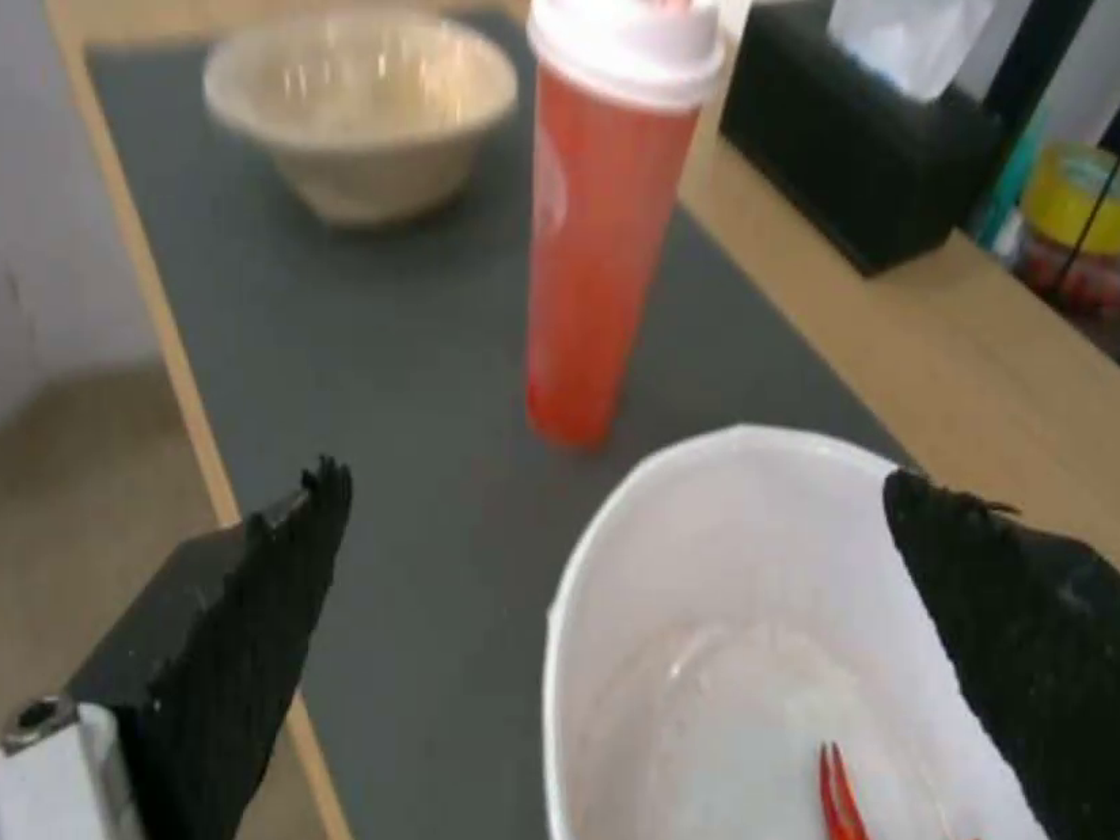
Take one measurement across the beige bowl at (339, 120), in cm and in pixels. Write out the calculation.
Actual size ≈ 18.7 cm
Endpoints: (244, 135), (516, 93)
Apparent size = √((516 - 244)² + (135 - 93)²) = 275 px
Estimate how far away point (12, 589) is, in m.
1.084
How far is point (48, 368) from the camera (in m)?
1.276
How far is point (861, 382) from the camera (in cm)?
49.4
